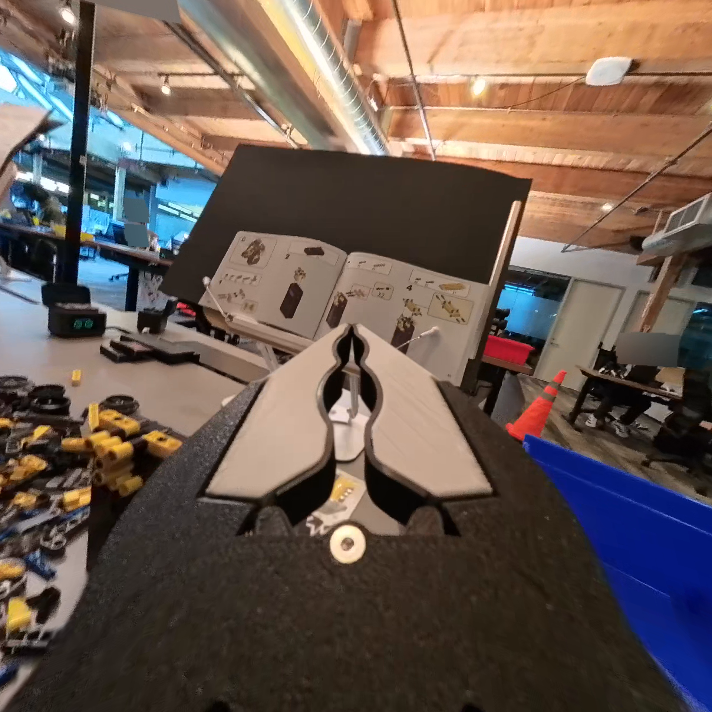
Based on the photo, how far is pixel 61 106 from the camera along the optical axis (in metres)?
4.719

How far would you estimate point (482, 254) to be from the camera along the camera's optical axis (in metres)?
0.361

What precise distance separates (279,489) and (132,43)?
21.600ft

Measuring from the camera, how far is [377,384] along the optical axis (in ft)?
0.319

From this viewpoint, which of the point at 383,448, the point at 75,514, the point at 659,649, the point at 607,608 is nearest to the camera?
the point at 607,608

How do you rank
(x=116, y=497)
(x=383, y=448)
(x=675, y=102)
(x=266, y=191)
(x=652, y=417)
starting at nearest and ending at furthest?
(x=383, y=448) → (x=116, y=497) → (x=266, y=191) → (x=675, y=102) → (x=652, y=417)

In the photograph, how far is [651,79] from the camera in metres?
2.761

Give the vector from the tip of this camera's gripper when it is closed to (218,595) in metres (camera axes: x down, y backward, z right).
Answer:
(0.051, 0.107, -0.021)

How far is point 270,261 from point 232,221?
116mm

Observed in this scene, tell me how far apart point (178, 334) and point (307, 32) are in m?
2.787

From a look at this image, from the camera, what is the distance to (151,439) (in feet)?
0.524

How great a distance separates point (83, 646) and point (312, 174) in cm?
50.8

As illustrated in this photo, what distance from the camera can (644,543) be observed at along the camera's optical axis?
30.9 cm

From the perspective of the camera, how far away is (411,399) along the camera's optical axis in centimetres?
9.0

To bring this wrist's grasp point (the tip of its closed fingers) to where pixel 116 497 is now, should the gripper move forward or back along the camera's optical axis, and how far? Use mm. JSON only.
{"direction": "forward", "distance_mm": 20}

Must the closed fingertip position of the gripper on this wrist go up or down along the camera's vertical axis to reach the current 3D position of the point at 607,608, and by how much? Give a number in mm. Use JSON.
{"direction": "down", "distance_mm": 55}

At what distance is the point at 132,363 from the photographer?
517 millimetres

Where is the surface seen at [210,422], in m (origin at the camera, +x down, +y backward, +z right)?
(0.018, -0.081, -0.040)

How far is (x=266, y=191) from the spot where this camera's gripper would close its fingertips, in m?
0.409

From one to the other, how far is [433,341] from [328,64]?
10.683ft

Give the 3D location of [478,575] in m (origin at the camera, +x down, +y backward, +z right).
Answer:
(0.036, -0.048, 0.020)

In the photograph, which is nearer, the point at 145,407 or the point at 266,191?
the point at 145,407

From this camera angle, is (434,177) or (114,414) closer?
(114,414)

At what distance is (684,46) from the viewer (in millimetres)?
2146

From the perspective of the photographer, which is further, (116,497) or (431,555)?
(116,497)

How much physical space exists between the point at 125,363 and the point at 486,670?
2.036 ft

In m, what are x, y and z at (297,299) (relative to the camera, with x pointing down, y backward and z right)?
(-0.072, -0.378, -0.073)
